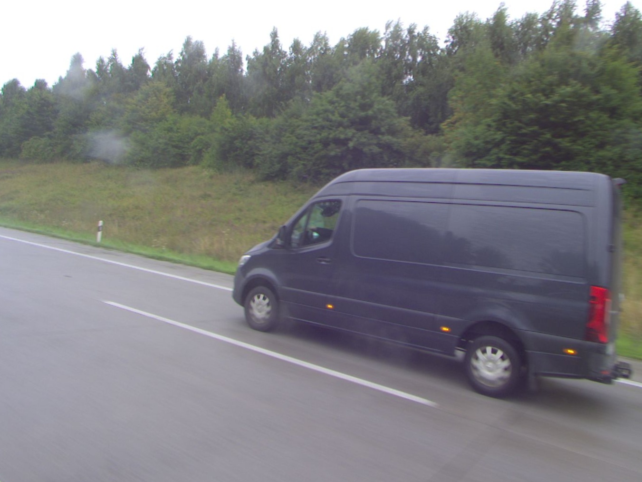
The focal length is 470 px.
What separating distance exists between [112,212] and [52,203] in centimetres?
779

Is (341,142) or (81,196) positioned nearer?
(341,142)

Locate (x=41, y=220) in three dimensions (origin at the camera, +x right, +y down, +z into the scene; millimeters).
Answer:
(-17378, -1207, 31169)

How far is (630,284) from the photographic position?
451 centimetres

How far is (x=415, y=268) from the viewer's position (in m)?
5.89

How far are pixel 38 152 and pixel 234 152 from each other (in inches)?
1211

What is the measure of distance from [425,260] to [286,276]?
2347 millimetres

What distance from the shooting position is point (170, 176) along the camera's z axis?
38105mm

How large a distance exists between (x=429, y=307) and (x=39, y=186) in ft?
148

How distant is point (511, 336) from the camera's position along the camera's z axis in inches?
203

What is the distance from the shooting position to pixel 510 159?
74.9ft

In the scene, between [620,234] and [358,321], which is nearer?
[620,234]

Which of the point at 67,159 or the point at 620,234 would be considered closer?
the point at 620,234

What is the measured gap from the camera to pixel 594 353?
4.61m

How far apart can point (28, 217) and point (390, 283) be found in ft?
110

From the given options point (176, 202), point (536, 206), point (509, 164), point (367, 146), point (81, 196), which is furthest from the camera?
point (81, 196)

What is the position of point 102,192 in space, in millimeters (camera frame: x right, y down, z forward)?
(-16023, -3415, 36332)

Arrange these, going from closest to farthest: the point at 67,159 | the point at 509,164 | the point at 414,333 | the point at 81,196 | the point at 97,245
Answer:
1. the point at 414,333
2. the point at 97,245
3. the point at 509,164
4. the point at 81,196
5. the point at 67,159

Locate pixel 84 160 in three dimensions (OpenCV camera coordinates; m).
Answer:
(-23.77, -7.80, 50.07)

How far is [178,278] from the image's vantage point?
521 inches

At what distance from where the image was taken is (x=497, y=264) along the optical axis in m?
5.33

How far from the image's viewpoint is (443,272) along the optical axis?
18.7 ft

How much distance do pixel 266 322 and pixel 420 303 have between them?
3.35m
